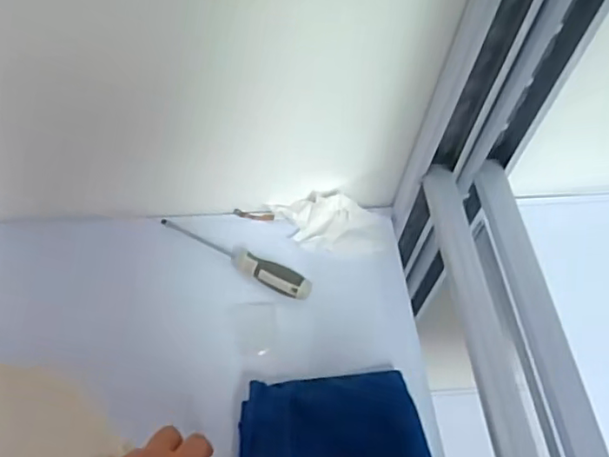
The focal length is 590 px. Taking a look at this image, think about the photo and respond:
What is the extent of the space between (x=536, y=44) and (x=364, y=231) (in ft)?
0.92

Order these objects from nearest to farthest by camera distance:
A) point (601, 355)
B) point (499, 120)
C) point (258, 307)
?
point (499, 120) → point (258, 307) → point (601, 355)

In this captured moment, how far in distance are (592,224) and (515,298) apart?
224mm

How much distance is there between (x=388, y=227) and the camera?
709 mm

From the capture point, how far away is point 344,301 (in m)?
0.64

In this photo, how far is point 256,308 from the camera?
624mm

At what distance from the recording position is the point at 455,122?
59.0 centimetres

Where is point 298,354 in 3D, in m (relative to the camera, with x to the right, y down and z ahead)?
(-0.006, 0.128, 0.603)

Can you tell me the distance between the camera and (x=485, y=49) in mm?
539

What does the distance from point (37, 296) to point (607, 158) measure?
2.149 ft

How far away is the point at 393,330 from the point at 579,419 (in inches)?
7.65

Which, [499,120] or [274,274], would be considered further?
[274,274]

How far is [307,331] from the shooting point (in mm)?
618

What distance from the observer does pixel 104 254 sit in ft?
2.17

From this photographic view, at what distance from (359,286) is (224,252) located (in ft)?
0.51

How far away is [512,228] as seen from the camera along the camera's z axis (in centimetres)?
58.7

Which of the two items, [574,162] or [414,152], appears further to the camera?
[574,162]

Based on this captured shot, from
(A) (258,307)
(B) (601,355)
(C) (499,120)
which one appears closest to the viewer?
(C) (499,120)

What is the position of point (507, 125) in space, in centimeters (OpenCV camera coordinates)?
(20.9, -10.6, 62.1)

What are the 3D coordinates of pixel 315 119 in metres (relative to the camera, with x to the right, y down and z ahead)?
(0.012, -0.122, 0.665)

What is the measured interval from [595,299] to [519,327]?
8.23 inches

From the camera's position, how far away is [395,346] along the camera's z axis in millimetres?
620
